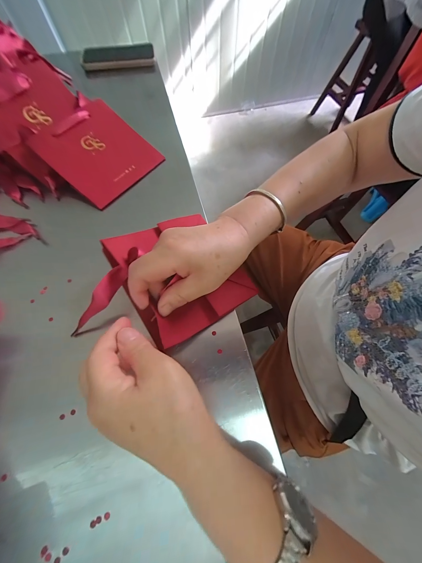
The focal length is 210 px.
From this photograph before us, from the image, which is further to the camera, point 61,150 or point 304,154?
point 61,150

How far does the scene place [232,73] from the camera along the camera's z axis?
5.286 ft

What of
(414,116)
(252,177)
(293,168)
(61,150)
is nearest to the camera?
(414,116)

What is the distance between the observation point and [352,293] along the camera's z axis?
0.27m

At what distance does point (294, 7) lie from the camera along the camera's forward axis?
1.47 metres

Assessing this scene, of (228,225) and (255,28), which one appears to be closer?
(228,225)

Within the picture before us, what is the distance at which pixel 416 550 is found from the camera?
0.69m

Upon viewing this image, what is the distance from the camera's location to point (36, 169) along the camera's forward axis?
31.5 cm

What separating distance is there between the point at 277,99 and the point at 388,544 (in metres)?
2.73

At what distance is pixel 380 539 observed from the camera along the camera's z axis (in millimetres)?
726

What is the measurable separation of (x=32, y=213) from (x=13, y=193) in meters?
0.04

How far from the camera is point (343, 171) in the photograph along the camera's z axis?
24.9cm

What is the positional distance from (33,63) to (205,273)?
431mm

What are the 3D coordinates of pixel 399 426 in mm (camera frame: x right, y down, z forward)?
(185, 142, 205)

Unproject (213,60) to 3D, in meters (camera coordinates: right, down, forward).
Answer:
(0.017, -1.589, 1.514)

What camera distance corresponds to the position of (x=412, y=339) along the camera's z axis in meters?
0.19

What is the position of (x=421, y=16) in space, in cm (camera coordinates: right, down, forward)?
(67.7, -85.1, 67.6)

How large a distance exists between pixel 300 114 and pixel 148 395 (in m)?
2.29

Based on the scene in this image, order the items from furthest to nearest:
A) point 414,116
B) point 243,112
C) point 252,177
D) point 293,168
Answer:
1. point 243,112
2. point 252,177
3. point 293,168
4. point 414,116

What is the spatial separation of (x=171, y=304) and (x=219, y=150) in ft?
5.29

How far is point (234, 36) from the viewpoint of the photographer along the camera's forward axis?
1.48 meters

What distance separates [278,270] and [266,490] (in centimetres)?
40.1
